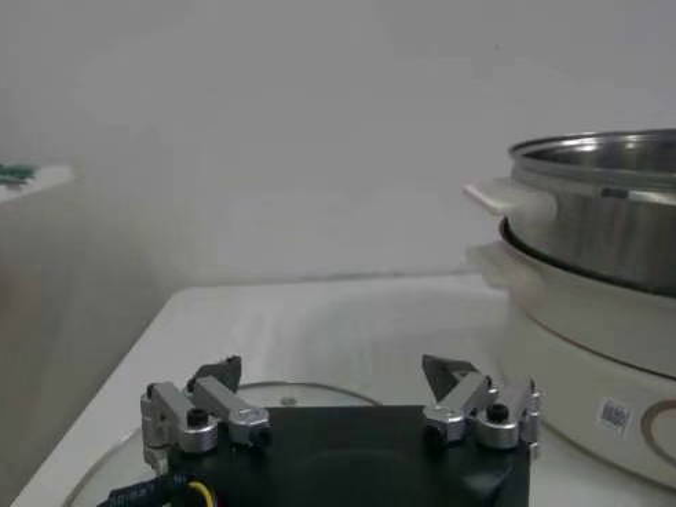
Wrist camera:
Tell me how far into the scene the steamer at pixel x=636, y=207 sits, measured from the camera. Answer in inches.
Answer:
about 10.8 inches
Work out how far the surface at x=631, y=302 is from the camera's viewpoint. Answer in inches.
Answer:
about 11.4 inches
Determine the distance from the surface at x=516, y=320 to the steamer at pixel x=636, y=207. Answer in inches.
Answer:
about 6.0 inches
